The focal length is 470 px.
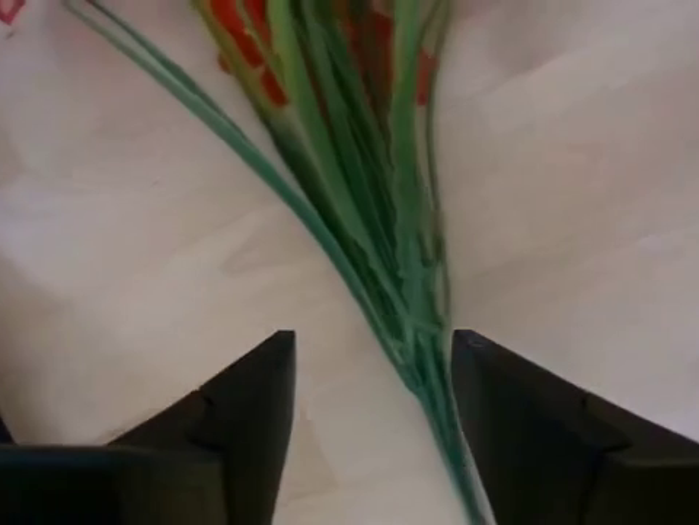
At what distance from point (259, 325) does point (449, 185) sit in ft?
0.241

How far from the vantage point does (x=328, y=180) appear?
136 mm

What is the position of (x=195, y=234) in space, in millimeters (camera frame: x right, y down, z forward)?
(-49, -9, 148)

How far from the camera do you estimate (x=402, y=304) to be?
5.61 inches

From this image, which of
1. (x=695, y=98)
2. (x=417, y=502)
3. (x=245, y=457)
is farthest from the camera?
(x=417, y=502)

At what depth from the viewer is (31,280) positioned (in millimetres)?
153

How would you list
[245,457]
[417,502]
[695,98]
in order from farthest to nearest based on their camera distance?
[417,502] > [695,98] > [245,457]

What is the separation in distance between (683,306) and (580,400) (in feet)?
0.319

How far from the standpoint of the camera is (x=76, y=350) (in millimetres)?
156

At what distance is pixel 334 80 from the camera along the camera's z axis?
0.131 metres

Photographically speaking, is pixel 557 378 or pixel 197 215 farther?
pixel 197 215

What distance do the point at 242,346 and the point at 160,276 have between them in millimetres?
35

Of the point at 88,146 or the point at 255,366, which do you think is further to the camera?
the point at 88,146

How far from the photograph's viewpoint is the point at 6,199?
149mm

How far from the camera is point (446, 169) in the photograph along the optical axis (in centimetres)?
14.1

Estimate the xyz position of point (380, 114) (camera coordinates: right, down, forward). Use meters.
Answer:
(0.009, -0.041, 0.133)

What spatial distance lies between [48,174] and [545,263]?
0.524 feet

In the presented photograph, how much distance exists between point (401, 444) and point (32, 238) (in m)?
0.141

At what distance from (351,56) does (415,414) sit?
11.0 centimetres

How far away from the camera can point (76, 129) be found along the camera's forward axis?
0.145 m

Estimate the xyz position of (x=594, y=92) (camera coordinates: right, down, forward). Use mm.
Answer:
(68, -47, 136)

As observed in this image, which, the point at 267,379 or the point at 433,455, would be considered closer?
the point at 267,379

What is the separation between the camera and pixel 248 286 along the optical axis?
0.492 ft
